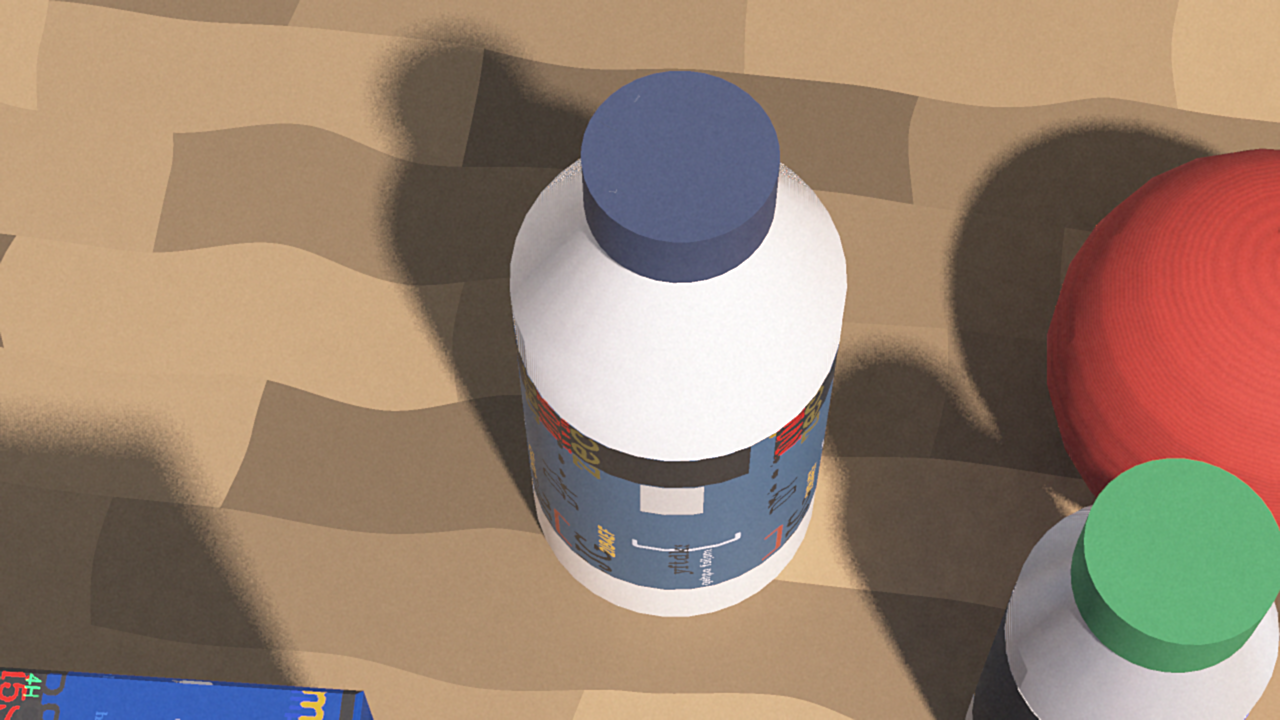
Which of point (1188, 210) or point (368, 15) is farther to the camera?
point (368, 15)

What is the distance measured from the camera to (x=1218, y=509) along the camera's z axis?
1.192ft

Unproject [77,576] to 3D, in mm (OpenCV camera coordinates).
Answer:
(-110, 42, 468)

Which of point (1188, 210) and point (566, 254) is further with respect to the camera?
point (1188, 210)

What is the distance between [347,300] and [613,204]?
14.8cm

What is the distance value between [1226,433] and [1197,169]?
0.174 ft

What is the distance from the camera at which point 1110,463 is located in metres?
0.431

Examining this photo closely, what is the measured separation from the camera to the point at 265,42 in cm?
52.2

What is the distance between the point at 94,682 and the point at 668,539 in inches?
6.00

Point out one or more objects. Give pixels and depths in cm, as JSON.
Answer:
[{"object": "bottle", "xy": [676, 348], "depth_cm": 37.6}]

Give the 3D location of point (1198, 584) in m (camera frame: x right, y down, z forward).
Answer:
(0.083, 0.033, 0.358)

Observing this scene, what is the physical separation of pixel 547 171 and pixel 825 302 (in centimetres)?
13.2

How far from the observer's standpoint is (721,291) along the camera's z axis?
1.218ft

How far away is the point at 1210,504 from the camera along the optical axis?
14.32 inches

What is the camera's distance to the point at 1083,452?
43.9cm

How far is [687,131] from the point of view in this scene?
36.3 cm

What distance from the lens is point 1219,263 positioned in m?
0.416

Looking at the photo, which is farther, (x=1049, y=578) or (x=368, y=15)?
(x=368, y=15)
